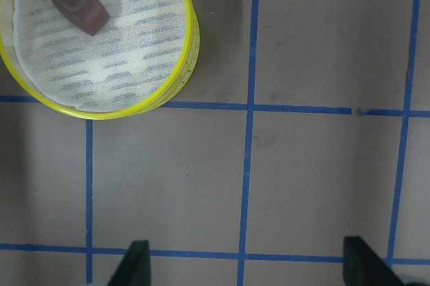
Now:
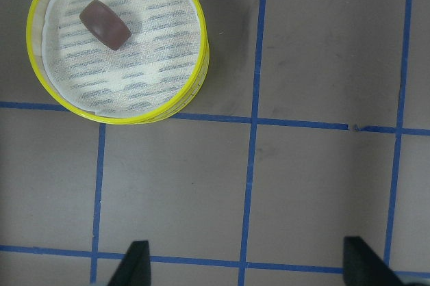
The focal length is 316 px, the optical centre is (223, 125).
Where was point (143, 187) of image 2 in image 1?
[135, 181]
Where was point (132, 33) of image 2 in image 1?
[112, 17]
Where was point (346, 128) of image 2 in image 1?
[350, 112]
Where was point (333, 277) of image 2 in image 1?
[335, 266]
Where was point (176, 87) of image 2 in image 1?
[163, 76]
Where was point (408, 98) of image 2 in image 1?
[416, 78]
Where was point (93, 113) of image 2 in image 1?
[73, 108]
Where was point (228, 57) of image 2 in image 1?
[220, 39]
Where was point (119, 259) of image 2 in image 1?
[115, 255]
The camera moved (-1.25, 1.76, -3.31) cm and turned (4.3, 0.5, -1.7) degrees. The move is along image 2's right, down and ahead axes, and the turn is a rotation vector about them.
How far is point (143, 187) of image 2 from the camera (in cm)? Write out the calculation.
In image 1: (135, 181)
Lens distortion: small
Corrected for the turn = (135, 181) rotated by (-4.3, -0.5, 1.7) degrees = (129, 203)
Parallax in y = 203 − 187 = 16 px
Pixels from centre = 203 − 125 = 78 px
Depth = (focal length × move down − pixels from centre × move ahead) ÷ parallax = (316 × 1.76 − 78 × (-3.31)) ÷ 16 = (556.16 − (-258.18)) ÷ 16 = 814.34 ÷ 16 = 50.9 cm
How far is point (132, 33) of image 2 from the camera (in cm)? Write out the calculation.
In image 1: (112, 17)
Lens distortion: small
Corrected for the turn = (112, 17) rotated by (-4.3, -0.5, 1.7) degrees = (114, 39)
Parallax in x = 114 − 132 = -18 px
Pixels from centre = 114 − 223 = -109 px
Depth = (focal length × move right − pixels from centre × move ahead) ÷ parallax = (316 × (-1.25) − (-109) × (-3.31)) ÷ (-18) = (-395 − 360.79) ÷ (-18) = -755.79 ÷ (-18) = 42.0 cm
